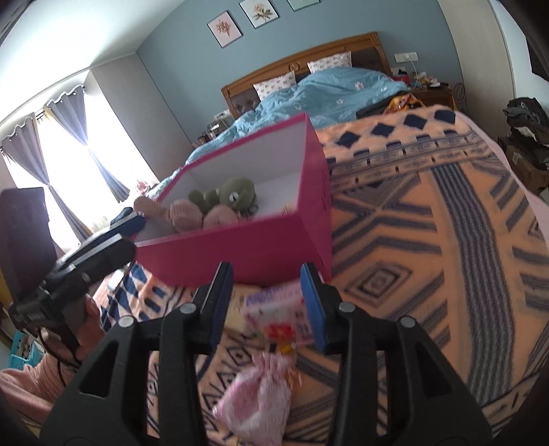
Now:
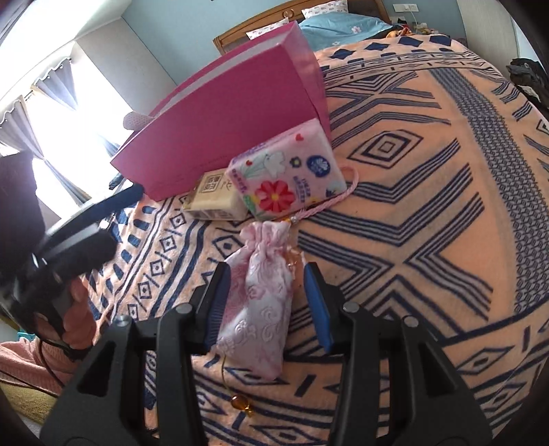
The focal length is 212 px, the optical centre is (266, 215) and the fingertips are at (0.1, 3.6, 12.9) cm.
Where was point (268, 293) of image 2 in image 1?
[274, 406]
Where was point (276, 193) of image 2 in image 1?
[281, 330]
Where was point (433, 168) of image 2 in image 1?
[414, 305]
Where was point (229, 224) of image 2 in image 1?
[240, 336]
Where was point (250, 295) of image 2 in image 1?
[261, 407]
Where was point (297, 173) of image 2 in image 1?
[299, 320]
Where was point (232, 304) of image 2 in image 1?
[248, 408]
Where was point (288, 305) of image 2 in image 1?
[287, 410]
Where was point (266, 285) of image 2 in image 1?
[273, 400]
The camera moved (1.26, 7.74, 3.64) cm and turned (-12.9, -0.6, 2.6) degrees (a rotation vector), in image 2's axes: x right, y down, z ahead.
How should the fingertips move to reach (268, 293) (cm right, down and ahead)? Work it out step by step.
Same point in image 1: (274, 406)
Lens distortion: too large to triangulate
Depth ≈ 11.0 cm
Right of the camera ≈ 0.1 cm
Down from the camera ≈ 4.3 cm
Offset = (right, down, depth) - fingertips = (0.1, 4.3, 11.0) - (0.1, 3.6, 12.9) = (0.0, 0.7, -1.9) cm
Between the fingers? yes
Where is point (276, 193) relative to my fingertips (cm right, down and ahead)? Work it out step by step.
Same point in image 1: (281, 330)
Lens distortion: too large to triangulate
Depth ≈ 14.8 cm
Right of the camera = (x - centre x) · depth / focal length = (276 - 266) · 14.8 / 212 = 0.7 cm
Down from the camera = (y - centre y) · depth / focal length = (193 - 215) · 14.8 / 212 = -1.5 cm
Offset = (right, down, depth) - fingertips = (0.7, -1.5, 14.8) - (0.1, 3.6, 12.9) = (0.6, -5.1, 1.9) cm
Between the fingers? no
